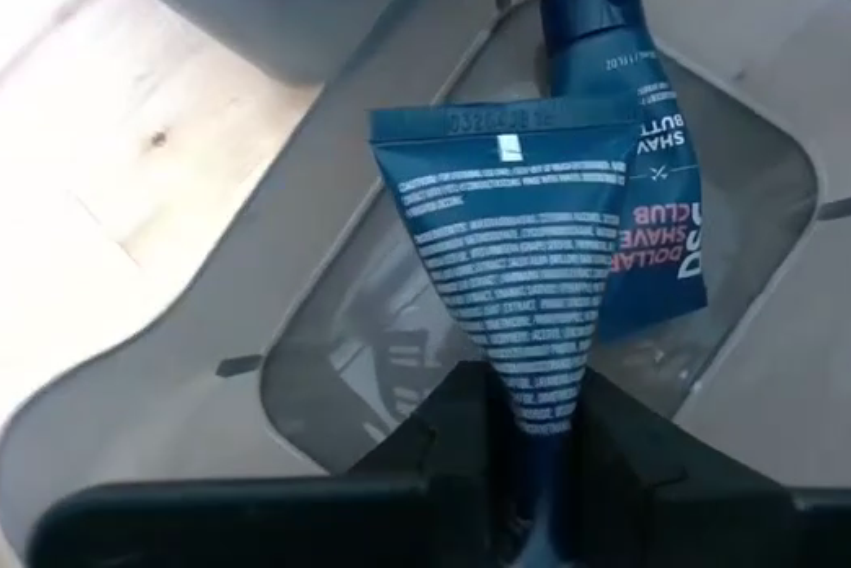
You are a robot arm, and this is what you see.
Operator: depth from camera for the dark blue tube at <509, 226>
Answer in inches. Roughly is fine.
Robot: 3 inches, roughly.
